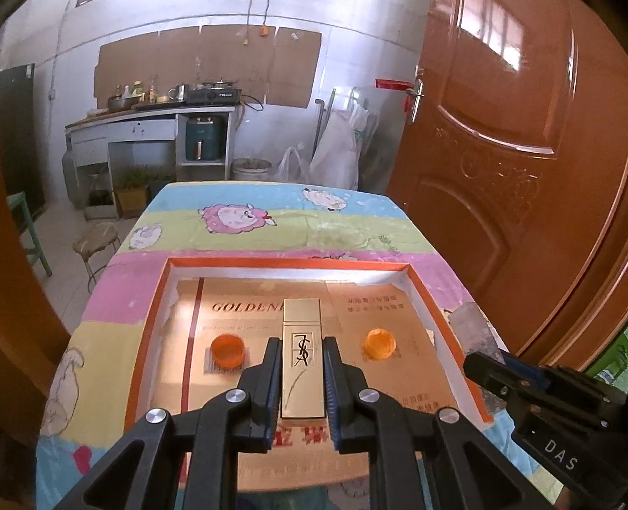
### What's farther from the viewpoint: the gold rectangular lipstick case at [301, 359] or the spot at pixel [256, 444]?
gold rectangular lipstick case at [301, 359]

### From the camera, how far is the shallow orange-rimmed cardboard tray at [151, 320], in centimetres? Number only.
19.9

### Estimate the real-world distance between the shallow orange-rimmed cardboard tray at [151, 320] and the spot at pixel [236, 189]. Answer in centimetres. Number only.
37.4

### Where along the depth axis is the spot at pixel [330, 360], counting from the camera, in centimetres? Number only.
9.4

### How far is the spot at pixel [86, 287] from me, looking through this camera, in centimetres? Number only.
97.2

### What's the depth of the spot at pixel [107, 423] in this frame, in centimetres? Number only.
12.7

